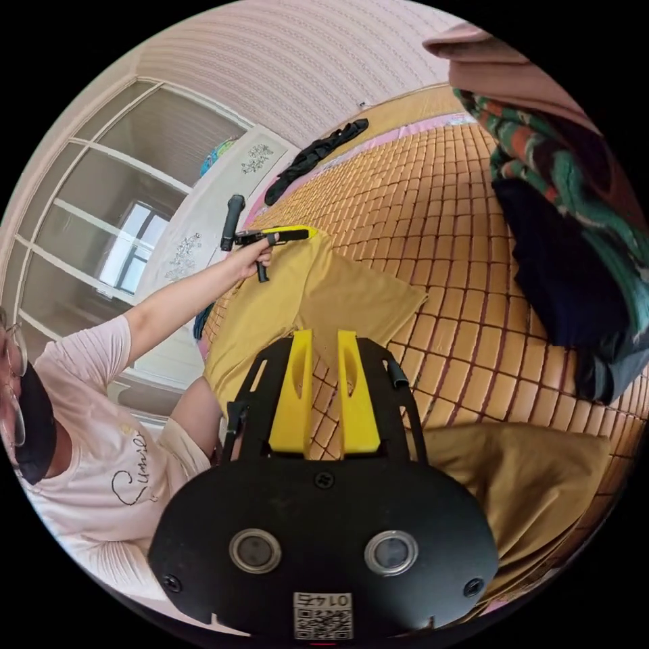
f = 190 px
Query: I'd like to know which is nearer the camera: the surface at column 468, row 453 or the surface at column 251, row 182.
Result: surface at column 468, row 453
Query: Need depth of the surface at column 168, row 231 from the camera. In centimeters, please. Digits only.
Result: 98.0
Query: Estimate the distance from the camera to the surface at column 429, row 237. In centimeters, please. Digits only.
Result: 22.5
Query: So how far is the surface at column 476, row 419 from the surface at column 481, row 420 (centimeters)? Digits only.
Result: 0.5
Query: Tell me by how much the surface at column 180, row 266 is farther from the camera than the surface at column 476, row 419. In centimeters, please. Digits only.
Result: 97.1
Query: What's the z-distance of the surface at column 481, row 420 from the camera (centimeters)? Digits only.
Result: 12.5
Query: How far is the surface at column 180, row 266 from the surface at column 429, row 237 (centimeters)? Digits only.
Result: 151.3
